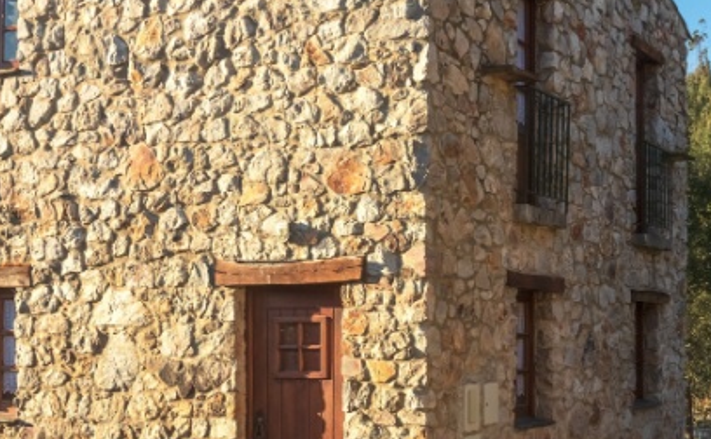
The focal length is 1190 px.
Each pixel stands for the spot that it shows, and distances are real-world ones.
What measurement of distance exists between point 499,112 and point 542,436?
2607 mm

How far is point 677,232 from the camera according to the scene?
12.6 m

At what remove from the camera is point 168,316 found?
9056 millimetres

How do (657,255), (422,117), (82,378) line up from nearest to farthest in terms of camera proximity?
(422,117), (82,378), (657,255)

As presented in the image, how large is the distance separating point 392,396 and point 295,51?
2.58 metres

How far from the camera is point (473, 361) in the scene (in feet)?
27.9

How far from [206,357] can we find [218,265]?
69 cm

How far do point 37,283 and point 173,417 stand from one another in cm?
172

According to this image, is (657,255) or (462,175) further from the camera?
(657,255)

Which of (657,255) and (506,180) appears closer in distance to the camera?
(506,180)

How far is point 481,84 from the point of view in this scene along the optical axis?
8731 millimetres

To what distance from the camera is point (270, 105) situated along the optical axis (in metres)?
8.72

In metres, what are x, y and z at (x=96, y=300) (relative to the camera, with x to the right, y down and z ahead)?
(-2.03, 0.64, 9.42)

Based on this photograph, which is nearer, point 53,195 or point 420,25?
point 420,25

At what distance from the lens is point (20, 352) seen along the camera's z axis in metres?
9.79

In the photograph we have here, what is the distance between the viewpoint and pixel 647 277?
11756mm

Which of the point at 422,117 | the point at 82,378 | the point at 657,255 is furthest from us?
the point at 657,255

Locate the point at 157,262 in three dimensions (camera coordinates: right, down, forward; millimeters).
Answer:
(-1507, 326, 9140)

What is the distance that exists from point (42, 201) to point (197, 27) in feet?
6.52

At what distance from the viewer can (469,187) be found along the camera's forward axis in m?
8.48

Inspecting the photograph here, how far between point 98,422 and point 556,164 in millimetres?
4179

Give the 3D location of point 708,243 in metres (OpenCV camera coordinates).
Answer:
(5.75, 0.38, 19.20)

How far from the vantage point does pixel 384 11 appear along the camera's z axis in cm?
826
